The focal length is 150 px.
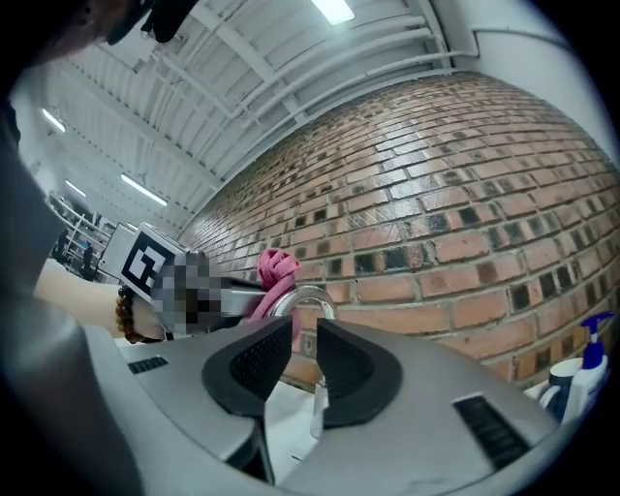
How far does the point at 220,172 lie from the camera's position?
2.115 meters

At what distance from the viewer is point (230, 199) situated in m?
1.237

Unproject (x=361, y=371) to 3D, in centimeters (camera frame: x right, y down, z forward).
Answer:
(2.8, 6.3, 5.7)

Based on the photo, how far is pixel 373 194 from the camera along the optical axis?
38.0 centimetres

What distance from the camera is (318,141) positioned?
0.742 metres

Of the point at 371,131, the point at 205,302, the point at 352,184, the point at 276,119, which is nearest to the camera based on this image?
the point at 205,302

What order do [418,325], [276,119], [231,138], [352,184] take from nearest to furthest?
[418,325]
[352,184]
[276,119]
[231,138]

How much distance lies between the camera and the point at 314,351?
0.285 meters

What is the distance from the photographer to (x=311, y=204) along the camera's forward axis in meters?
0.512

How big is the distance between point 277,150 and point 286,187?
27.77 inches

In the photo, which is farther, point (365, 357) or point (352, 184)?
point (352, 184)

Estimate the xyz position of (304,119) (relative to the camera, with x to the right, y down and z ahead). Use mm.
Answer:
(-5, -1251, 1184)

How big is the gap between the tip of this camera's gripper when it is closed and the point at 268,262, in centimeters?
9.5

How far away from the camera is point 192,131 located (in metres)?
1.428

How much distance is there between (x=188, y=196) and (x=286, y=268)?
3630 mm

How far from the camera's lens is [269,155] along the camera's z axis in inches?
45.89

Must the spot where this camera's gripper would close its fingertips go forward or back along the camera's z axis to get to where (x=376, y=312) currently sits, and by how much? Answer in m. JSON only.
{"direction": "forward", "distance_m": 0.149}

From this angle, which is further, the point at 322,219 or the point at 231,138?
the point at 231,138

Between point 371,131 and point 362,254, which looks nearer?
point 362,254

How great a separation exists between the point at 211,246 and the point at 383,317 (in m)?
1.104

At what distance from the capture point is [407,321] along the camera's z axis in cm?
21.7

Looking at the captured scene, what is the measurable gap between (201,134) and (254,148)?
0.994 meters

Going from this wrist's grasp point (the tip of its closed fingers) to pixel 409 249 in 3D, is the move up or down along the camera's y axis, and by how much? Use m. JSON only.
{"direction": "up", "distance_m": 0.045}

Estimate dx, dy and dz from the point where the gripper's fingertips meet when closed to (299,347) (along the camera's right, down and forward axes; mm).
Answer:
(-6, 190, 201)

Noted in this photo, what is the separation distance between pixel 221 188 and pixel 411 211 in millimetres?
2279

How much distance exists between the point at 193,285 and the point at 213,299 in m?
0.026

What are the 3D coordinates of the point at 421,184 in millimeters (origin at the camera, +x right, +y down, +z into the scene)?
(302, -158, 303)
